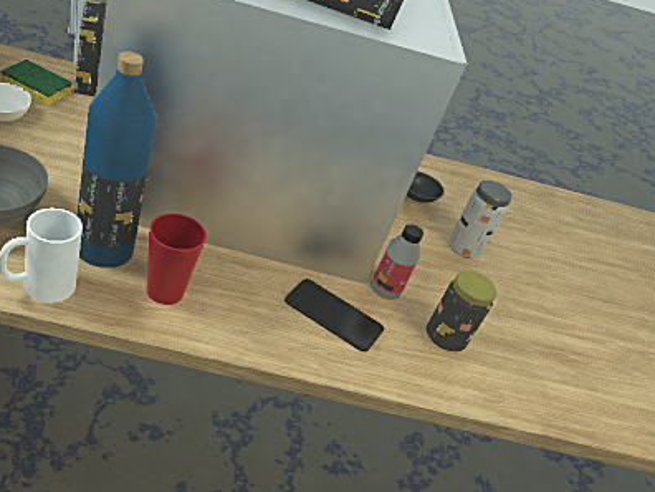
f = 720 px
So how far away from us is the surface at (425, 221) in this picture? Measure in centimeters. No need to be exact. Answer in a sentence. The surface at (425, 221) appears at a camera distance of 136 cm.
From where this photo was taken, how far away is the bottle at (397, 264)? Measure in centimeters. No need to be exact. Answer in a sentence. Along the camera's viewing axis, the bottle at (397, 264) is 111 cm out.
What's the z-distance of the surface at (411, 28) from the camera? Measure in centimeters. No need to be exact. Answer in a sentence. The distance from the camera to the surface at (411, 28) is 98 cm.
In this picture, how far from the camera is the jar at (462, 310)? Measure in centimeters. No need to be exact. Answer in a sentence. Relative to the camera, the jar at (462, 310) sits at a depth of 105 cm.
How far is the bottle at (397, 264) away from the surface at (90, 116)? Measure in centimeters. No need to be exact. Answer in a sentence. The straight-line distance between the bottle at (397, 264) and the surface at (90, 116) is 50 cm.
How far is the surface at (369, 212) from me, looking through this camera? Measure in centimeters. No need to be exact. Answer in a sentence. The camera sees the surface at (369, 212) at a depth of 108 cm.
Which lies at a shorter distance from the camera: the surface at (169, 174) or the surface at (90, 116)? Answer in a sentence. Comparing the surface at (169, 174) and the surface at (90, 116), the smaller distance from the camera belongs to the surface at (90, 116).
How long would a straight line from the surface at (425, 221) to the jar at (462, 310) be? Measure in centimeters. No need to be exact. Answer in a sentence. A straight line from the surface at (425, 221) to the jar at (462, 310) would be 34 cm long.
